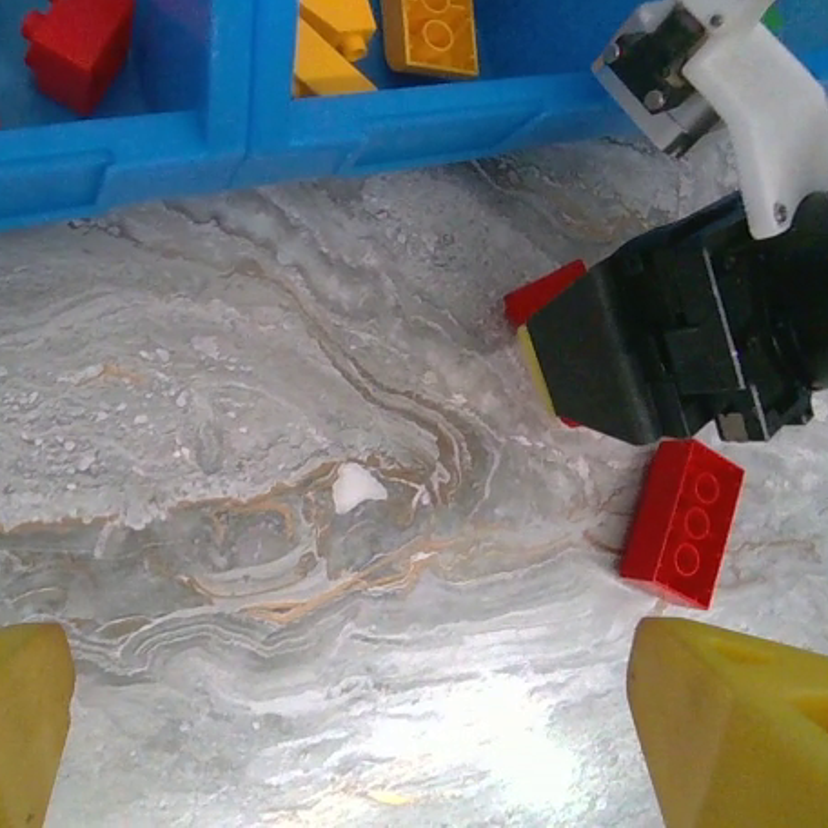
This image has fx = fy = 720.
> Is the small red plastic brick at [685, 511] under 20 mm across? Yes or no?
No.
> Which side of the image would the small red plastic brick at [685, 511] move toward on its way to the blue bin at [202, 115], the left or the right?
Left.
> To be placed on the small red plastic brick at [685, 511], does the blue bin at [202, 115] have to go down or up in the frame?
Down.
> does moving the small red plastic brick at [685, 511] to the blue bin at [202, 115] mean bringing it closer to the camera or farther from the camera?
Closer.
